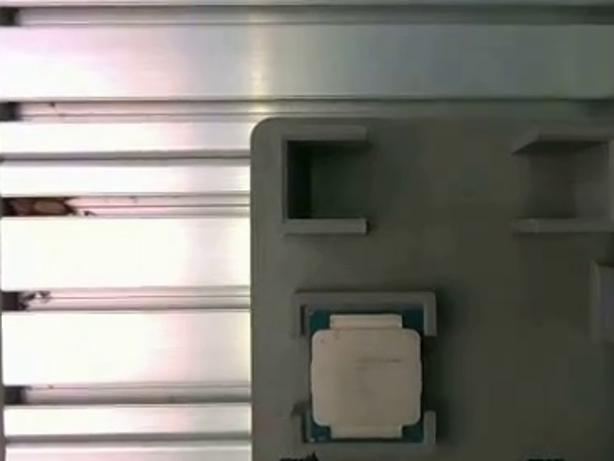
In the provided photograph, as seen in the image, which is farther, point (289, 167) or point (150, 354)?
point (150, 354)

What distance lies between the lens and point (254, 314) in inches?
10.83

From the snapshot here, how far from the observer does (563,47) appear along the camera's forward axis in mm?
268

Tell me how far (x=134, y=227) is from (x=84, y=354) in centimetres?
5.7

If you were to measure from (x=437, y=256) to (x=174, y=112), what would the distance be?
0.13 m

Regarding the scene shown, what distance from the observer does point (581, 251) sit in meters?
0.26

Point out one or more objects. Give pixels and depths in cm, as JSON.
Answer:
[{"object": "grey tray", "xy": [518, 269], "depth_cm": 26.5}]

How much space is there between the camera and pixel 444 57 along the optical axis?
273 mm

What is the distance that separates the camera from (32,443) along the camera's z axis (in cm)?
29.2

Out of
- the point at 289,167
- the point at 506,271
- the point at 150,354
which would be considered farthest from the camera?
the point at 150,354

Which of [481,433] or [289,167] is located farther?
[481,433]

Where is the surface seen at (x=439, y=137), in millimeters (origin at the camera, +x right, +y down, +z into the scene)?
(55, -38, 267)

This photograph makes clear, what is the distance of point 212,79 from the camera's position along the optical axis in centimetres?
28.1

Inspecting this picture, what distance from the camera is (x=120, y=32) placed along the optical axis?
284mm

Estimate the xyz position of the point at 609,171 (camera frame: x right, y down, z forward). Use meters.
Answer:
(0.109, -0.021, 0.227)

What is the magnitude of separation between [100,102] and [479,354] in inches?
7.48

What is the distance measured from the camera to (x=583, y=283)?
263 mm

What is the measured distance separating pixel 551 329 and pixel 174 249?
16.1 cm
